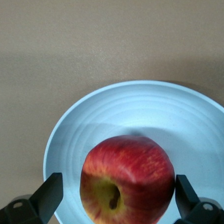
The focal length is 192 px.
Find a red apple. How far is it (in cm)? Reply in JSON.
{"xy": [127, 182], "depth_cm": 13.0}
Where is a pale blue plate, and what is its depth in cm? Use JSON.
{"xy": [204, 125], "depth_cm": 16.0}
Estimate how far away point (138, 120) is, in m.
0.177
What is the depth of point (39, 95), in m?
0.201
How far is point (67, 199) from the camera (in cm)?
20.5
